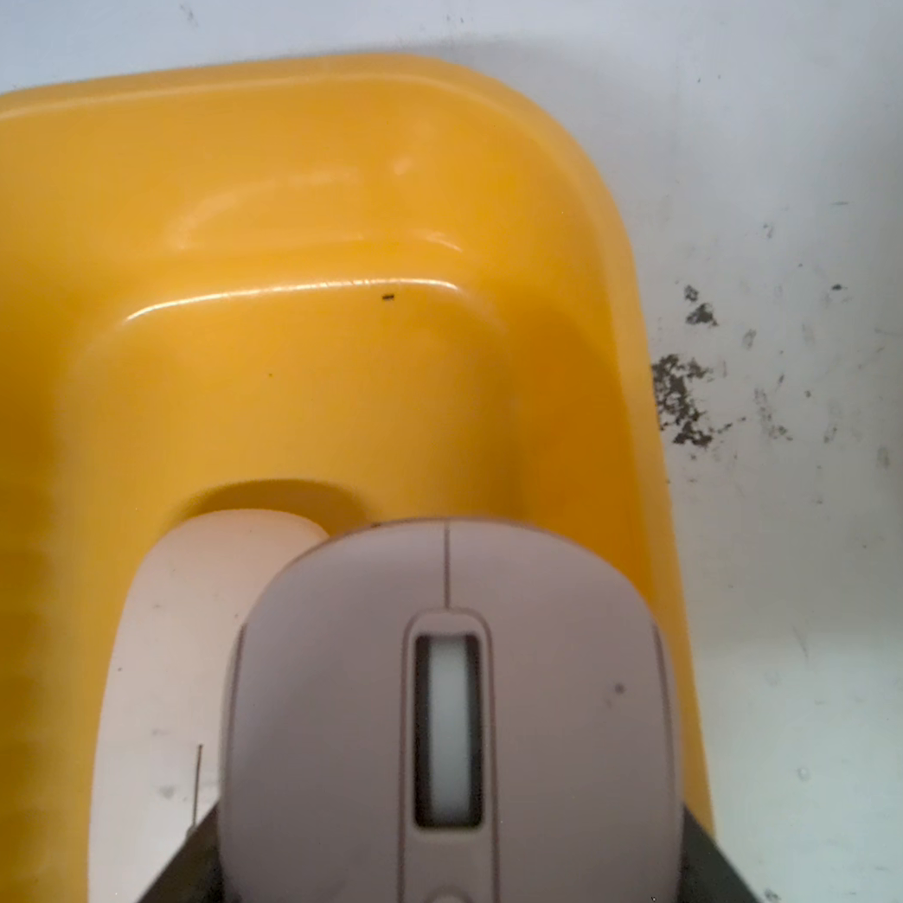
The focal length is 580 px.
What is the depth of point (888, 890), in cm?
14.9
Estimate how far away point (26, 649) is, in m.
0.15
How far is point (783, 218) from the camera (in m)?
0.18
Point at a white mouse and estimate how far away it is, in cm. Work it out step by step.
Location: (451, 803)
Endpoints: (223, 754), (675, 754)
Apparent span = 675 - 223 = 452 px
Real span ~ 5.4 cm
Depth = focal length * real span / apparent span = 580 * 5.4 / 452 = 6.9 cm
